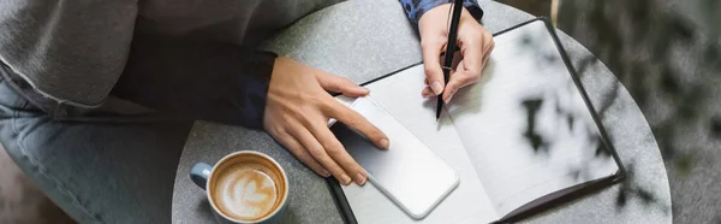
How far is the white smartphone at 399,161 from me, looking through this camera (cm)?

Approx. 108.0cm

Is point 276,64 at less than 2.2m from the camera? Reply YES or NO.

YES

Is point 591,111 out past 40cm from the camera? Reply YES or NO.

YES

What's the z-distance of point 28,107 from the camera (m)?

Approx. 1.155m

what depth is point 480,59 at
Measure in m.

Approx. 1.117m

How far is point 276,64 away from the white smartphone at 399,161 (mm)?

Approx. 174mm

